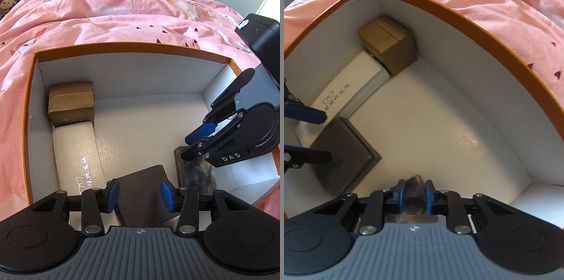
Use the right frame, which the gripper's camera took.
In this image, the depth of pixel (291, 65) is roughly twelve centimetres.
Along the camera's viewing axis, pixel (409, 46) is seventeen centimetres out.
Looking through the camera, the brown box at (398, 50) is about seventeen centimetres away.
The estimated depth of pixel (372, 188) from the camera is nineteen centimetres.
Pixel (308, 173) and pixel (409, 46) are twenty centimetres apart.
Straight-line distance, pixel (372, 188) to the brown box at (398, 50): seventeen centimetres.
The distance from the camera to pixel (313, 133) comes out to eighteen centimetres.
